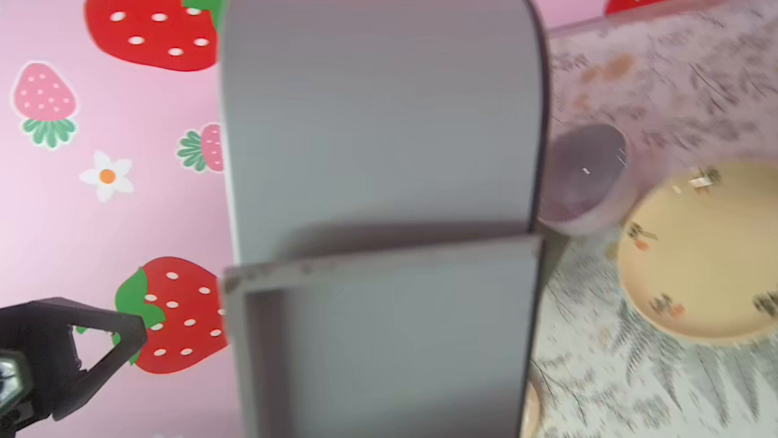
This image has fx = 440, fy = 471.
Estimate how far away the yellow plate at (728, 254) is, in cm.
35.3
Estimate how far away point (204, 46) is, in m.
0.625
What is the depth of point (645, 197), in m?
0.446
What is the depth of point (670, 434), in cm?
34.0
